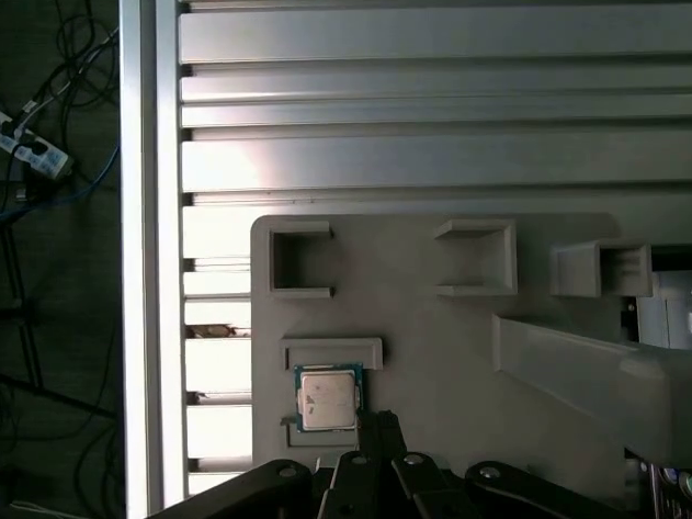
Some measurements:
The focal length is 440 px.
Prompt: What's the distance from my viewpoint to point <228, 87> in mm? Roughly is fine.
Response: about 265 mm

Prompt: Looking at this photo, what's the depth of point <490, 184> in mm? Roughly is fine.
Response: about 263 mm

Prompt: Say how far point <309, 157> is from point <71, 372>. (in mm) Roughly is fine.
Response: about 1142 mm

